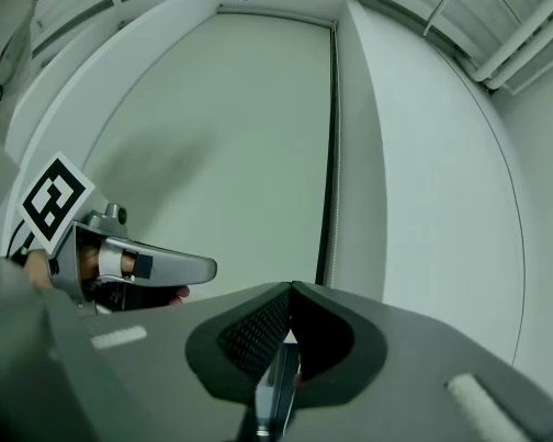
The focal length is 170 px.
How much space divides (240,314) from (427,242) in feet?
0.842

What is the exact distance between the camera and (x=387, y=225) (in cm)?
18.9

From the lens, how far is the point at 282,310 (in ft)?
0.332

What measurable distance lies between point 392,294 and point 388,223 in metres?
0.092

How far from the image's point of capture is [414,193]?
19.5 centimetres

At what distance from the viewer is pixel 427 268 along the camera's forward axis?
17.6 centimetres

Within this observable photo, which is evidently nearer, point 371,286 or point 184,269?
point 184,269

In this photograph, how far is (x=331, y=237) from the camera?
0.386m

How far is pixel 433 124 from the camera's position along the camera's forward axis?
0.763 feet

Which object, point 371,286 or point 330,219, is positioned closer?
point 371,286

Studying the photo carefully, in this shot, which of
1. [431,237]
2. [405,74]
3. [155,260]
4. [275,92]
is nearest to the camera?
[155,260]

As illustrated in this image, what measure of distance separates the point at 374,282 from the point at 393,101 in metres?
0.338

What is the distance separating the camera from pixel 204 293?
34.7cm

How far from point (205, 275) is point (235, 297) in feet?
0.255

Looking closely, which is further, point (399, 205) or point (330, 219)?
point (330, 219)

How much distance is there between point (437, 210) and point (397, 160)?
10.5cm

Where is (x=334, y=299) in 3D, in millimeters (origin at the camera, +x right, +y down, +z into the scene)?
(29, 42, 80)

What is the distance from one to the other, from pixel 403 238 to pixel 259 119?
0.458 meters

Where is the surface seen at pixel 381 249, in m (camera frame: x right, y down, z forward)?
(0.139, 0.041, 0.196)

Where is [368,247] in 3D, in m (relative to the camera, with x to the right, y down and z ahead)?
(0.139, 0.043, 0.232)

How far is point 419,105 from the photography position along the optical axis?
9.41 inches

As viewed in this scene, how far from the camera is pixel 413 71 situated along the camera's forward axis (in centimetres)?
27.4

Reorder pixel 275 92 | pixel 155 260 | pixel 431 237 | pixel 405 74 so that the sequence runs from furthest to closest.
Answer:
pixel 275 92
pixel 405 74
pixel 431 237
pixel 155 260
